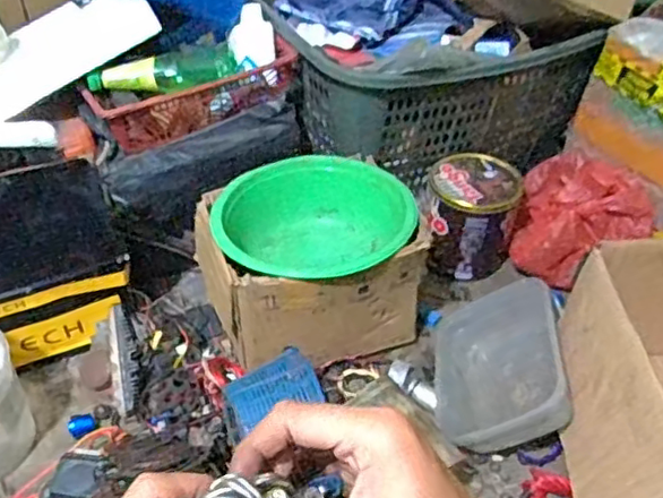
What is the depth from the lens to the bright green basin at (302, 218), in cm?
97.3
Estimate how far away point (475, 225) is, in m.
1.055
